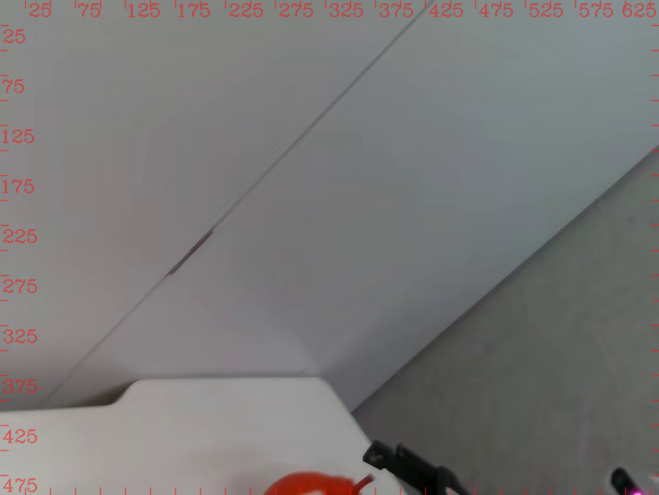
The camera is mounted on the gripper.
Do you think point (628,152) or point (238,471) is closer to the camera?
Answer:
Looking at point (628,152) and point (238,471), the camera sits closer to point (238,471).
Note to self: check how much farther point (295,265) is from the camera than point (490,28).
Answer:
The camera's distance to point (295,265) is greater than its distance to point (490,28) by 10.0 cm.
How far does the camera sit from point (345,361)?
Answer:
The distance from the camera to point (345,361) is 93.1 cm.
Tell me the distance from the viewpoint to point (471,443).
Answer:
Point (471,443) sits 118.3 cm from the camera.
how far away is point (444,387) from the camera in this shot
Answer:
The estimated depth of point (444,387) from the camera is 122.6 cm.
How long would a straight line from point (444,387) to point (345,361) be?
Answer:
The estimated distance from point (345,361) to point (444,387) is 37.3 cm.
